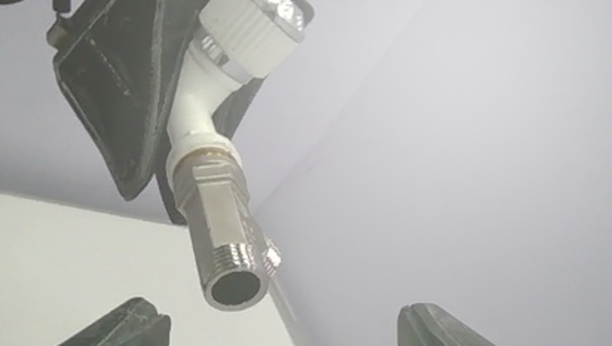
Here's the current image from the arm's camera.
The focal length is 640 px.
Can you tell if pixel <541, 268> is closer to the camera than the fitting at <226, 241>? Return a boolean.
False
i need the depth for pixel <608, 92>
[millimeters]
729 mm
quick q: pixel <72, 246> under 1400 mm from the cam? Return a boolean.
True
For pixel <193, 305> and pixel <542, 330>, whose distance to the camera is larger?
Pixel <193, 305>
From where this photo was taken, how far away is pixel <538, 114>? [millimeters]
785 mm
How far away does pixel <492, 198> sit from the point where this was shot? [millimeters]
808 mm
